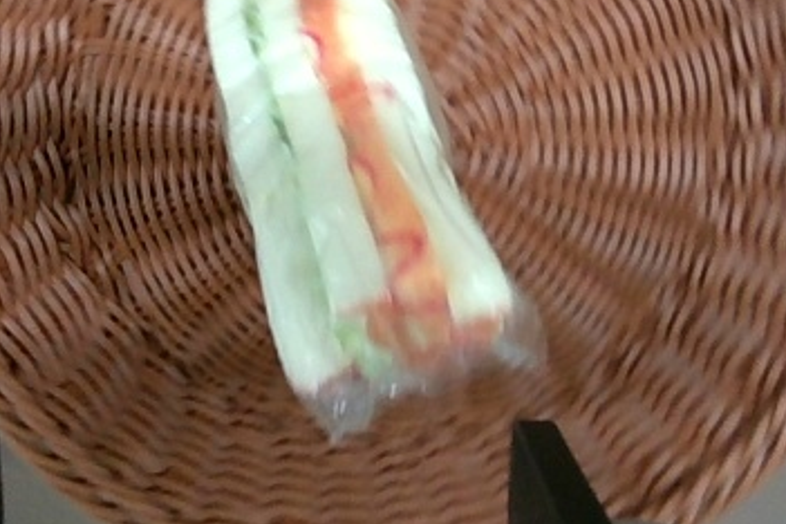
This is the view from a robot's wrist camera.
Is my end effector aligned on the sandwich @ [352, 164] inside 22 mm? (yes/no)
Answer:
no
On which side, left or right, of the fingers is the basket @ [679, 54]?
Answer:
right
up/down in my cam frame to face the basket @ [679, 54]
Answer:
up
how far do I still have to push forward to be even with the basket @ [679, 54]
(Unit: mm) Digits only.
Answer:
125
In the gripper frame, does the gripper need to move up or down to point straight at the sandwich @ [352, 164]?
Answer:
up
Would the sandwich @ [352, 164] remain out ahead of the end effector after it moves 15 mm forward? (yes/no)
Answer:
yes
